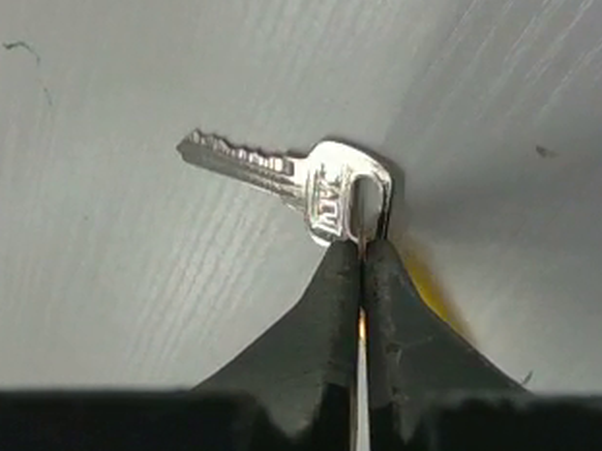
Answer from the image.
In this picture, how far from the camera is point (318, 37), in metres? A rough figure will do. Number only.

0.14

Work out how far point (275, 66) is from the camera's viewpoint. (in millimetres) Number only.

150

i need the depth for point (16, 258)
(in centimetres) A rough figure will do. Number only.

24

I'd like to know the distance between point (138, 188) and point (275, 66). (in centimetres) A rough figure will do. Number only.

6

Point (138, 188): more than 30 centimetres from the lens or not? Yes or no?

no

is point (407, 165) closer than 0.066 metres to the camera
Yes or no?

no

